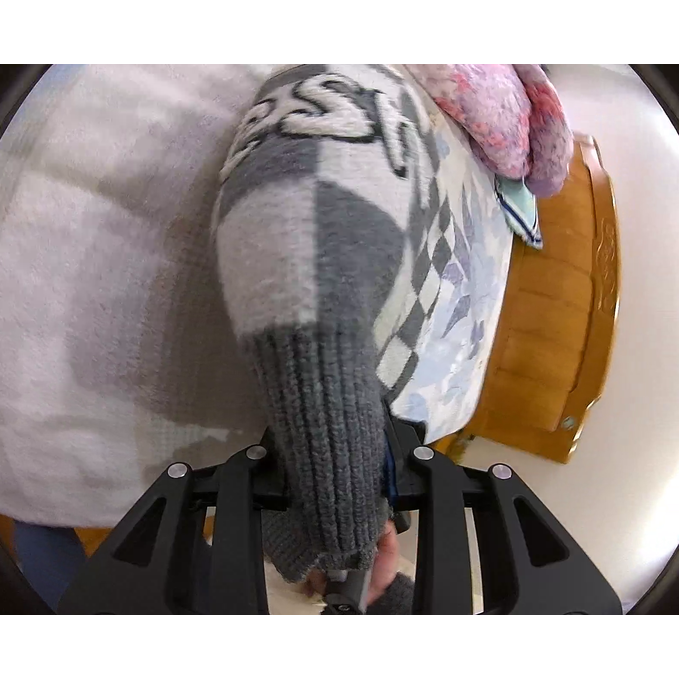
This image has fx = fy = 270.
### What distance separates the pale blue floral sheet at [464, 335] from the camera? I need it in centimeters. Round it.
76

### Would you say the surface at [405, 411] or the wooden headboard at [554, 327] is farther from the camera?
wooden headboard at [554, 327]

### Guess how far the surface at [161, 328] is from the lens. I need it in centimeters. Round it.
18

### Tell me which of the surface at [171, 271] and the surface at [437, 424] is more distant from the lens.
surface at [437, 424]

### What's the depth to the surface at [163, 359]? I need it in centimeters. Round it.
19

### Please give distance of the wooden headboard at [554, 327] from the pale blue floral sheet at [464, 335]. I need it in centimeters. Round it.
53

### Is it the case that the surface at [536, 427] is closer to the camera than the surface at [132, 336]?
No

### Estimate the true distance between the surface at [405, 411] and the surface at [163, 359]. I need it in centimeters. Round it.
54

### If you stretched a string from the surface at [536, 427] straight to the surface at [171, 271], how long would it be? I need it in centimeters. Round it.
124

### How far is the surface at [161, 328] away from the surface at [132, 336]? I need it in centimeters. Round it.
3

